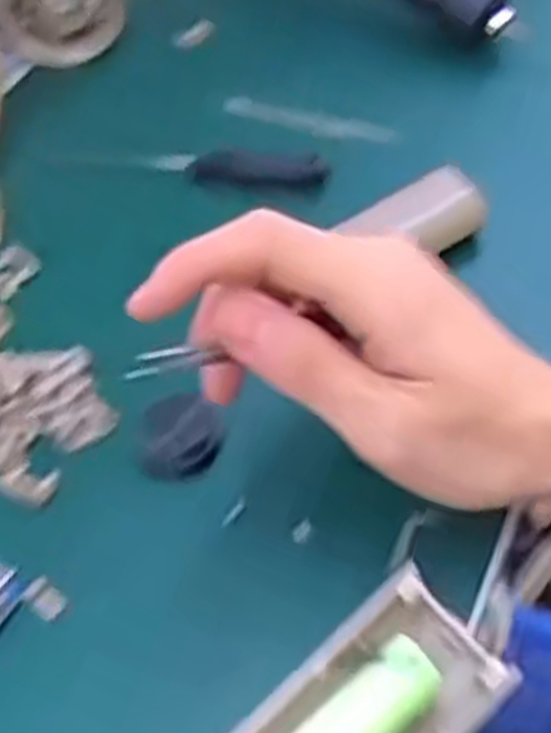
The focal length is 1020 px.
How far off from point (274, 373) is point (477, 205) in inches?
6.00

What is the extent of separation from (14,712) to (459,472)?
17.4 centimetres

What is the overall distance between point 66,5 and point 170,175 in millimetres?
109

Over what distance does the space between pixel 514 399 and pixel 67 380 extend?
0.549ft

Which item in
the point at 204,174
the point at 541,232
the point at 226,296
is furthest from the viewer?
the point at 541,232

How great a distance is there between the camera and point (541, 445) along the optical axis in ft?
0.989

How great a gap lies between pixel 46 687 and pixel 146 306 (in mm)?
148

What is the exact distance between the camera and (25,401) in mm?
378

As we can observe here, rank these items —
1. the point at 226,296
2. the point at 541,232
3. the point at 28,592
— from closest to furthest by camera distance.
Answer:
the point at 226,296
the point at 28,592
the point at 541,232

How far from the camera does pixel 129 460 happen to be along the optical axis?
0.363 m

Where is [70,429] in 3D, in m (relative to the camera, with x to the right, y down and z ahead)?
(-0.071, 0.022, 0.371)

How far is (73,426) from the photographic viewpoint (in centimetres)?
37.2

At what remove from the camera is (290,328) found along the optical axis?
0.283 meters

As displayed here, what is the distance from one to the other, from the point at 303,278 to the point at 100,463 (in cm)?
12.1

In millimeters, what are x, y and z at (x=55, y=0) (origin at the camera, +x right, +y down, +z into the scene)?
(-106, -176, 487)

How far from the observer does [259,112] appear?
0.481 meters

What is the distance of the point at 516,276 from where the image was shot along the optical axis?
0.646m

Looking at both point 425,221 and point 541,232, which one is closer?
point 425,221

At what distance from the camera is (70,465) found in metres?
0.365

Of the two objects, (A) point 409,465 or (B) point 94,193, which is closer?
(A) point 409,465

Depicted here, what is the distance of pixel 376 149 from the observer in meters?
0.453

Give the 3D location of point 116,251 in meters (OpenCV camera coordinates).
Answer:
(-0.071, -0.052, 0.465)

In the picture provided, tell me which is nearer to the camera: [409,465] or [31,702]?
[409,465]
